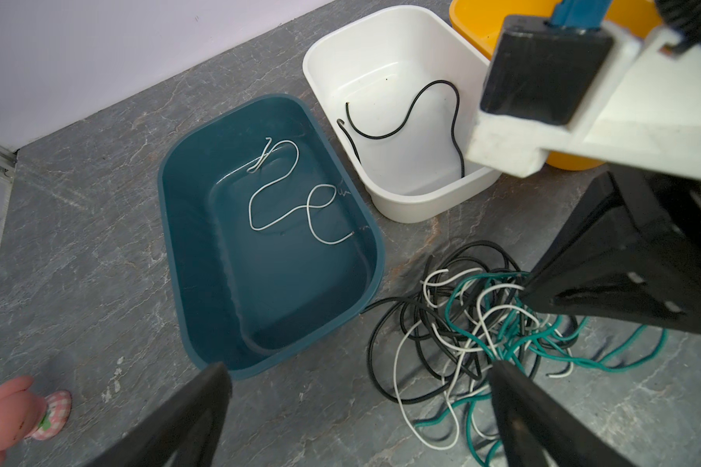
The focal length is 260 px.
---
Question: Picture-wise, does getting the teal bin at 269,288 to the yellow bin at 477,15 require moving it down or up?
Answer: up

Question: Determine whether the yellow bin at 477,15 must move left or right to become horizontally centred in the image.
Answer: left

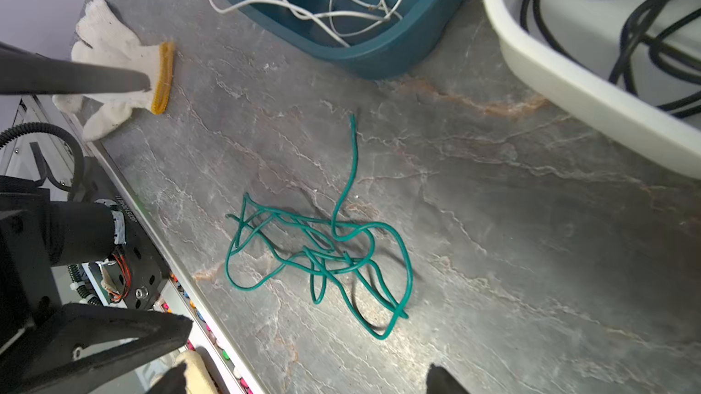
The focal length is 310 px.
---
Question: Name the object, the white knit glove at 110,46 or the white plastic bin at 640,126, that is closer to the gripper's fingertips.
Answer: the white plastic bin

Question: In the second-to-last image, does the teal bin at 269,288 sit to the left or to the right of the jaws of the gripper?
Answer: left

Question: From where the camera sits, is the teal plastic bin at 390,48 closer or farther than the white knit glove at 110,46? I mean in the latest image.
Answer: closer

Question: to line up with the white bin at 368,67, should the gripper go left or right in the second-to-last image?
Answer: right

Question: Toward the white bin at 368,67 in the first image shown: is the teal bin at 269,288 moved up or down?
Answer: up

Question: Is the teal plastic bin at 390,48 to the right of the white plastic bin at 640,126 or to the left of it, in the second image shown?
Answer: left

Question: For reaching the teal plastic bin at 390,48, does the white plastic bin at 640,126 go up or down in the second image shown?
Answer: up

